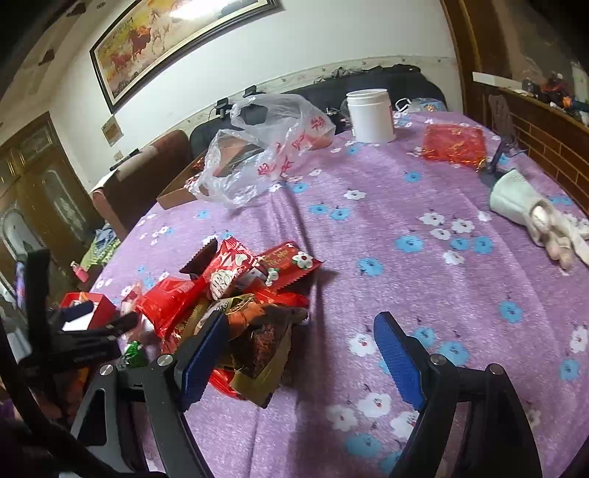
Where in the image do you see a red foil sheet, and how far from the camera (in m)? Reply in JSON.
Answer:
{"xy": [455, 145], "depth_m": 0.274}

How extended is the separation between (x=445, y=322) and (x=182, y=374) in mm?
162

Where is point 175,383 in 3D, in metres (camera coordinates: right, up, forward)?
(-0.043, -0.045, 0.060)

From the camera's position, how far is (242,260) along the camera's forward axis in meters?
0.179

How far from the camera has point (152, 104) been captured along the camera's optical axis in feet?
4.533

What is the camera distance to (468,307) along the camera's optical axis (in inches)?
5.25

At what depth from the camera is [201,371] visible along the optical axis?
72 mm

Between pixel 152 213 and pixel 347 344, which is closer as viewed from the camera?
pixel 347 344

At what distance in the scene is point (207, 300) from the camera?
0.567 feet

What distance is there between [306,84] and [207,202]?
142.8cm

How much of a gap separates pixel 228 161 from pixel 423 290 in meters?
0.343

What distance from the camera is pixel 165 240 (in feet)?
1.176

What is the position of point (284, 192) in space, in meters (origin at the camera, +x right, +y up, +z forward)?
(-0.022, 0.087, 0.314)

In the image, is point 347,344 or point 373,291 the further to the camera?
point 373,291

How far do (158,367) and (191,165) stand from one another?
0.664 m

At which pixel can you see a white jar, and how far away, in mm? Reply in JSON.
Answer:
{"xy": [370, 114], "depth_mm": 336}

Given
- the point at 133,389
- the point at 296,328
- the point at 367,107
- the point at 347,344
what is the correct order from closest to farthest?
the point at 133,389 → the point at 347,344 → the point at 296,328 → the point at 367,107

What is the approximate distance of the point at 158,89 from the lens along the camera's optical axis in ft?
4.202

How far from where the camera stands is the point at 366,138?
374 mm
